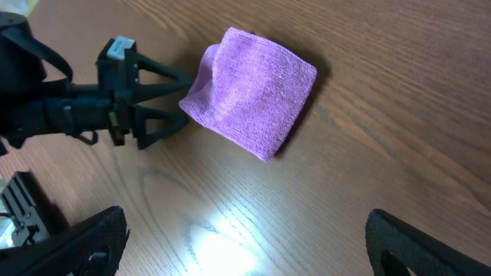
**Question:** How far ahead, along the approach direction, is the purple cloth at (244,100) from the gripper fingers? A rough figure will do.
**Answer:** It's 22 centimeters.

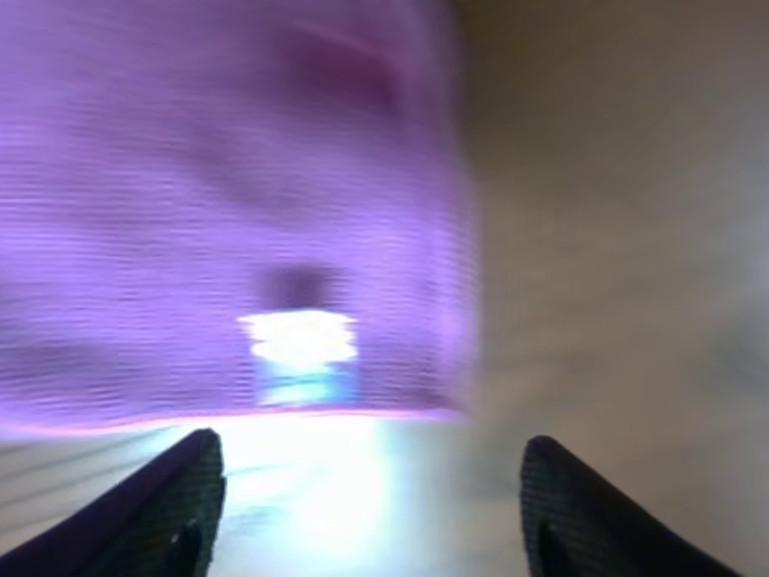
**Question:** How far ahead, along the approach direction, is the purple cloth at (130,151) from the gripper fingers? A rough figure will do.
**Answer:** It's 7 centimeters.

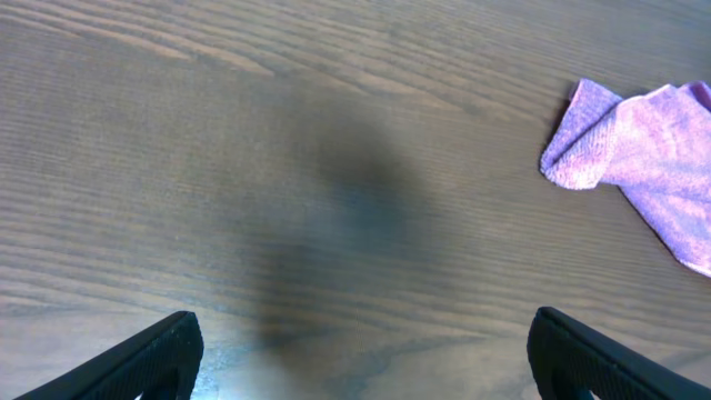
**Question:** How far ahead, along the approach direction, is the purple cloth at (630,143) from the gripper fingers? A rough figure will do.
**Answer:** It's 25 centimeters.

